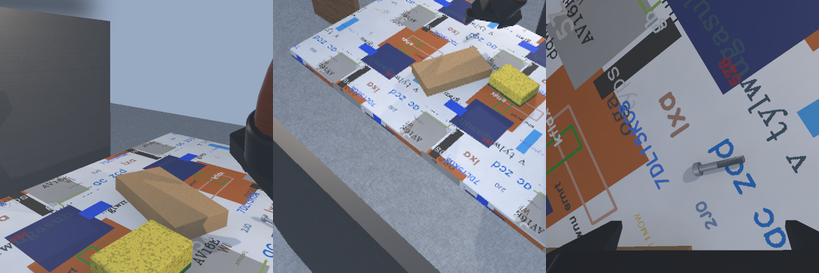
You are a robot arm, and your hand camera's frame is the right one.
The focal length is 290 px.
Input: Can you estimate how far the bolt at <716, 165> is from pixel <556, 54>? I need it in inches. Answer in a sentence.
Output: Measured in 3D, the distance from pixel <556, 54> to the bolt at <716, 165> is 8.4 in.
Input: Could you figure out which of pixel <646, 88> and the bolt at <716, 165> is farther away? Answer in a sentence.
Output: Out of pixel <646, 88> and the bolt at <716, 165>, the one further from the camera is pixel <646, 88>.
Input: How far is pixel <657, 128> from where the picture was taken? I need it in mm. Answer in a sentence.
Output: Pixel <657, 128> lies at roughly 263 mm from the camera.
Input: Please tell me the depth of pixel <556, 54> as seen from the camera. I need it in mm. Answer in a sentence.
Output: Measured from the camera, pixel <556, 54> is 317 mm away.
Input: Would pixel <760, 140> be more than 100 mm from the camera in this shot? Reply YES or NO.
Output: YES.
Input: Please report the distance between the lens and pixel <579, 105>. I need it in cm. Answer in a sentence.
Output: The distance from the camera to pixel <579, 105> is 30.2 cm.
